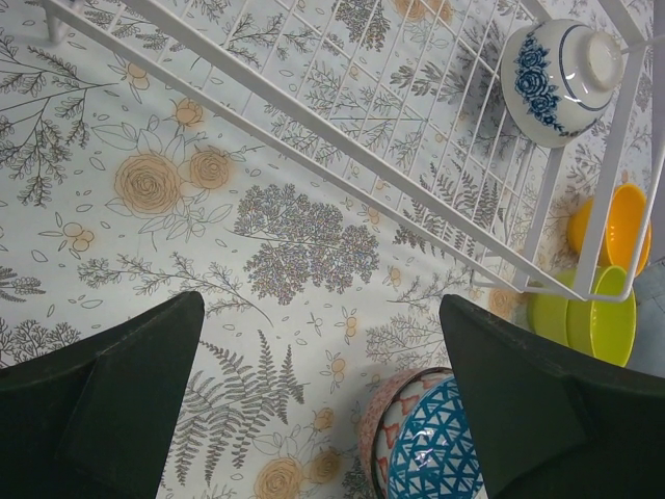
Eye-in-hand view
The answer for where the blue-and-white patterned bowl near (x=562, y=67) is vertically in the image relative to the smooth lime-yellow bowl near (x=601, y=326) is up.
To be in the horizontal centre of the wrist-camera image, the blue-and-white patterned bowl near (x=562, y=67) would need to be nudged to the left.
For the smooth lime-yellow bowl near (x=601, y=326) to be centred across the width of the image, it must move to the left.
